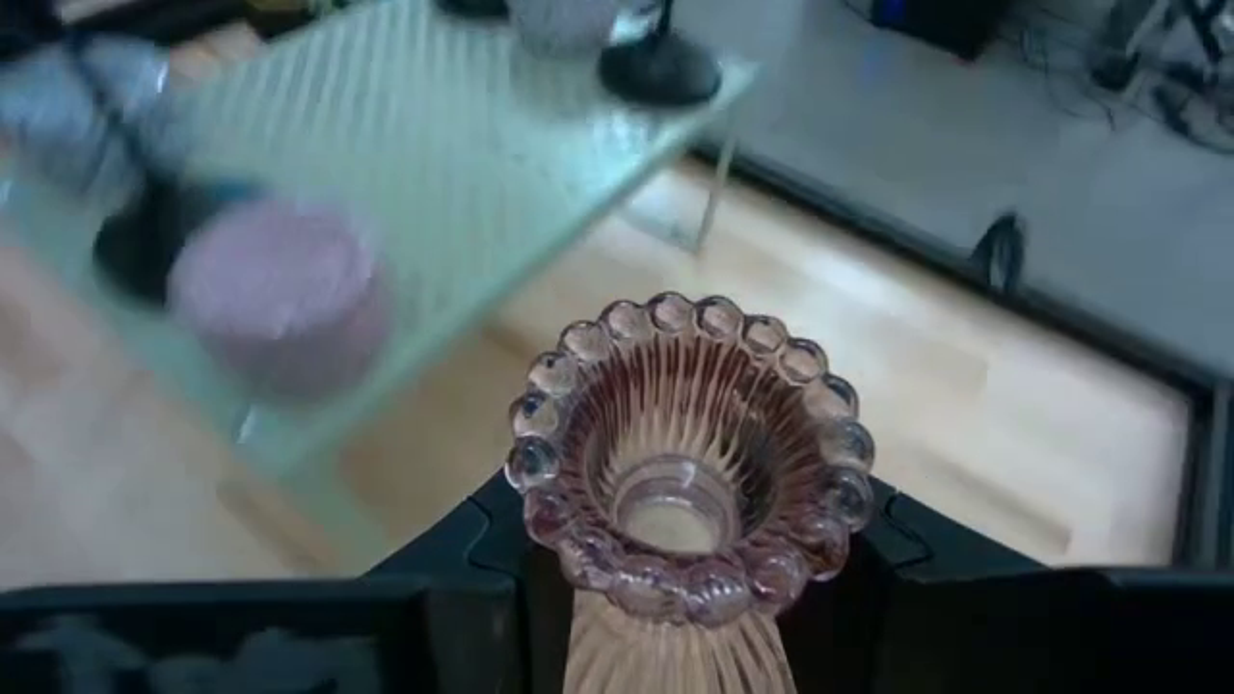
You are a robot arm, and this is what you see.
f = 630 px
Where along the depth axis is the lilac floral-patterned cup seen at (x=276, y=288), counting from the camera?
Approximately 19.7 cm.

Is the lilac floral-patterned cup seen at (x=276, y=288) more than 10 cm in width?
No

